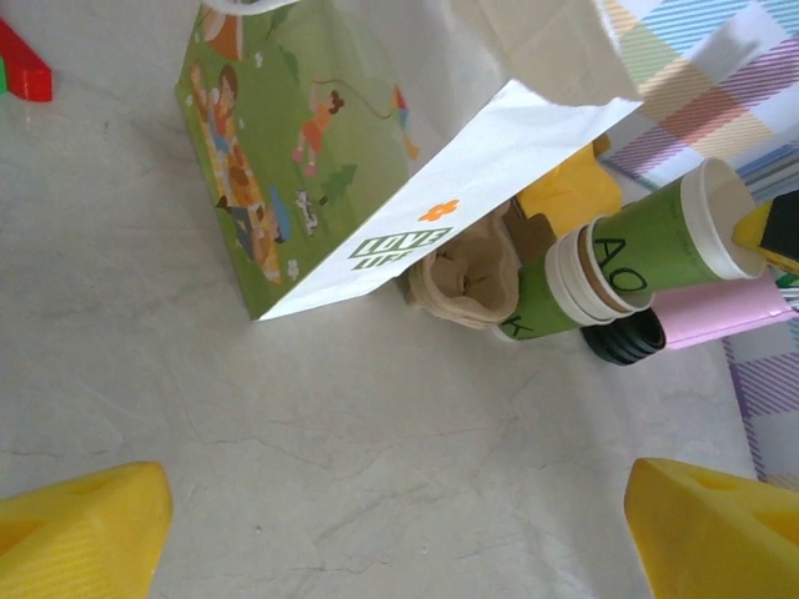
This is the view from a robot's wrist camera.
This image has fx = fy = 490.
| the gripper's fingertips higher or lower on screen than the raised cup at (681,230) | lower |
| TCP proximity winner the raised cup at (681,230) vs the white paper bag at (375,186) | the white paper bag |
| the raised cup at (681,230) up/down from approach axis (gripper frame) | 31 mm down |
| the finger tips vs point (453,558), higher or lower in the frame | higher |
